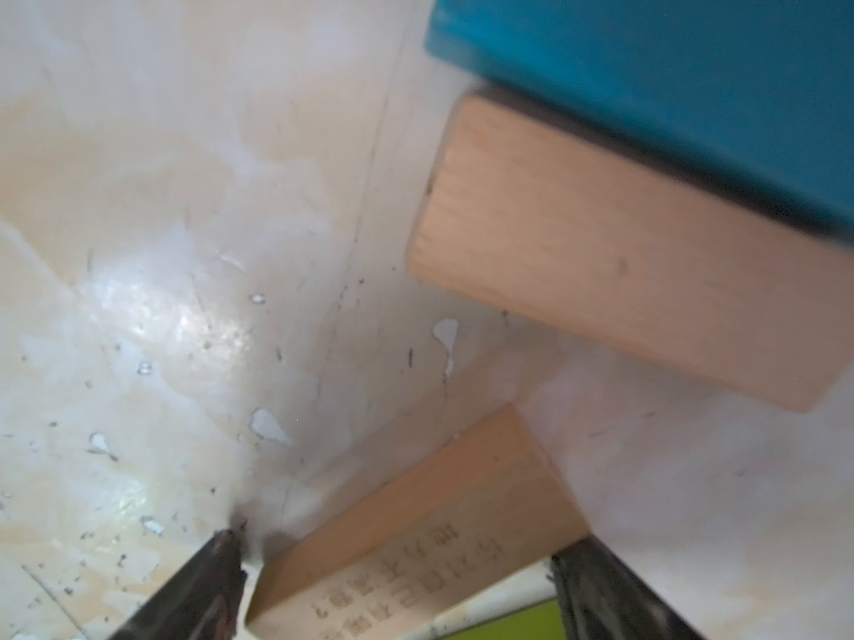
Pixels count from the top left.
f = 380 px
[request] To keep the plain tan block at pixel 634,255 in the shot while discarding one half, right or left, which half goes?
[reply] Left
[request] If the arm jogs its gripper a bit to the left in the camera image, does that move it toward or away from the teal bar at pixel 722,108?
[reply] Away from
[request] If the image is read out row by row starting from the top, is the plain tan block at pixel 634,255 reached before the teal bar at pixel 722,108?
[reply] No
[request] Suppose you tipped the photo onto its side so its top edge faced right. Which of the teal bar at pixel 722,108 or the plain tan block at pixel 634,255 would sit nearer the right edge?
[reply] The teal bar
[request] With 12 o'clock as straight ahead, which is closer to the direction of the teal bar at pixel 722,108 for a viewer in front of the camera looking back at it: 3 o'clock or 9 o'clock?
[reply] 9 o'clock
